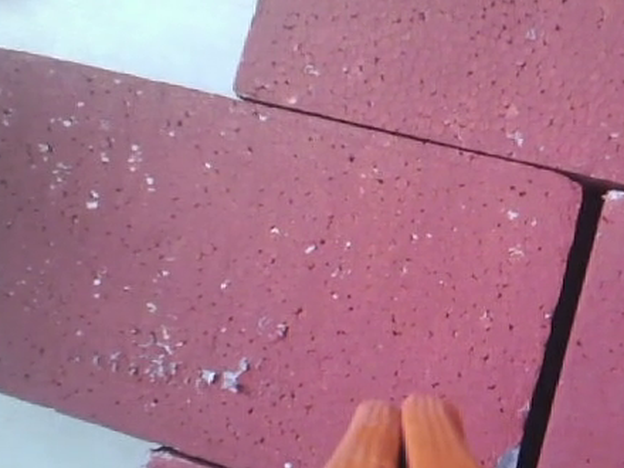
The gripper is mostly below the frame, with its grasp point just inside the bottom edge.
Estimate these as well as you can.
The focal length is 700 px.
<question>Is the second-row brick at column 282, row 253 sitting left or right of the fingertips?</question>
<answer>Left</answer>
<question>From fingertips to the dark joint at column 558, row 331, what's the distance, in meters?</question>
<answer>0.109m</answer>
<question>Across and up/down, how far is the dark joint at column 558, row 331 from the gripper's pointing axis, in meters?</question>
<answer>0.049m to the right / 0.023m down</answer>
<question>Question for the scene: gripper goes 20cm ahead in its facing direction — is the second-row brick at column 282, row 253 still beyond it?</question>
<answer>No</answer>
